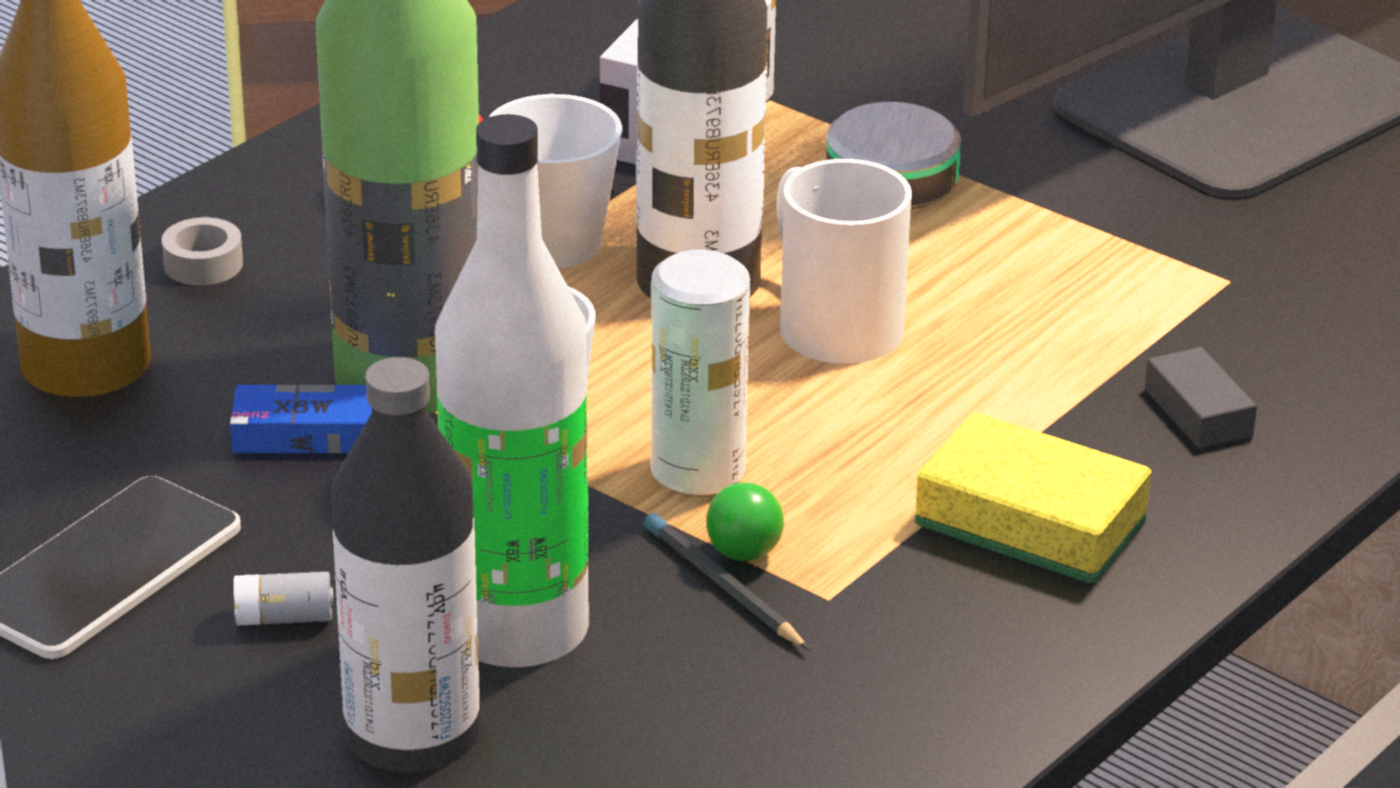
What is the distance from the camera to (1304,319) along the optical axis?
2144 mm

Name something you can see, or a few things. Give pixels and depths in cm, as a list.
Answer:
- bottle (405, 582): 171.8 cm

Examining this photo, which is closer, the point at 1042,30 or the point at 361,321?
the point at 361,321

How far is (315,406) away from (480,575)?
0.232 meters

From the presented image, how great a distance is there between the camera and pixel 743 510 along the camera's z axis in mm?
1908

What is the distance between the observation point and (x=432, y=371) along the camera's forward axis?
2033 millimetres

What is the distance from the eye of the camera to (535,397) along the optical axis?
1.764 meters

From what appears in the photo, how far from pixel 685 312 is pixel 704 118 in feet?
0.638

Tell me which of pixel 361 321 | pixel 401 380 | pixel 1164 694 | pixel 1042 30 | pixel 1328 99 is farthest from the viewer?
pixel 1328 99

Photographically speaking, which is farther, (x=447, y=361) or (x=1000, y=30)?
(x=1000, y=30)

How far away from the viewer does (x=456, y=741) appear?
1.786 m

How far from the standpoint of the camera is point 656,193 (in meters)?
2.107

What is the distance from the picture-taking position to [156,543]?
1.927m

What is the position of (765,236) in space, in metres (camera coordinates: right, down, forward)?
(0.041, -0.098, 2.215)

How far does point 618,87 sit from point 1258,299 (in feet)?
1.398

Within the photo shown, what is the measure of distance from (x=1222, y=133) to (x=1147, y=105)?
58mm

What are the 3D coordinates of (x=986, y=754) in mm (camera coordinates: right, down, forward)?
(145, 183, 1802)

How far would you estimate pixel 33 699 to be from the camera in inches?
71.99
